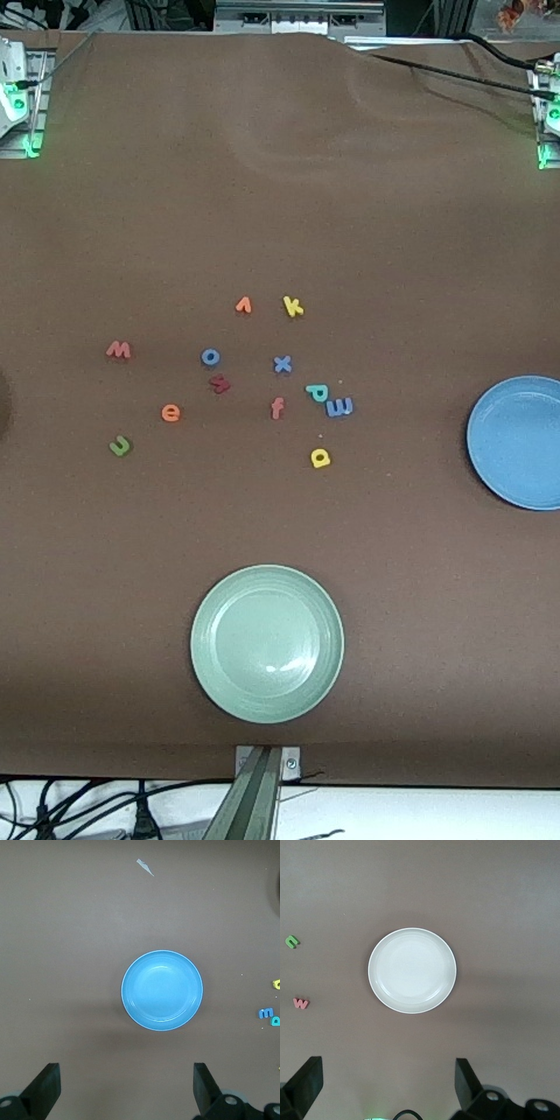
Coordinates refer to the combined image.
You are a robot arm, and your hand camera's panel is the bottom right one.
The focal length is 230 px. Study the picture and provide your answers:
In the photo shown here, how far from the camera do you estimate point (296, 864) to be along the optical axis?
0.458 meters

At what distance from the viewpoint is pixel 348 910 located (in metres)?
0.489

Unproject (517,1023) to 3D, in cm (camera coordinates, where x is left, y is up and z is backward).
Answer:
(-24.4, -10.9, -58.0)

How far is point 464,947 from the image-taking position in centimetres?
52.3

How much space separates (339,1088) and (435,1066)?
0.276 m

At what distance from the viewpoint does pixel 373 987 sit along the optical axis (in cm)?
51.5

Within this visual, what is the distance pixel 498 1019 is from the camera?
1.883 ft

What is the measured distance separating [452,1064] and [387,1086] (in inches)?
7.46

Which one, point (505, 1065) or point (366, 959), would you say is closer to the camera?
point (366, 959)

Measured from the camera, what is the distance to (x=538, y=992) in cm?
56.1

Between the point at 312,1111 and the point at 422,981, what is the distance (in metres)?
0.502

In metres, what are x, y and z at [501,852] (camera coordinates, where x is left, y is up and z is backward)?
(-0.168, 0.264, -0.476)

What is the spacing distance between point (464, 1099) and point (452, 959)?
1.313ft

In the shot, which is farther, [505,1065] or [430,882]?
[505,1065]

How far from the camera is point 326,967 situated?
520 millimetres

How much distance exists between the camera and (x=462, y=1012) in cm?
56.5

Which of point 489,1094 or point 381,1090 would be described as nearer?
point 489,1094
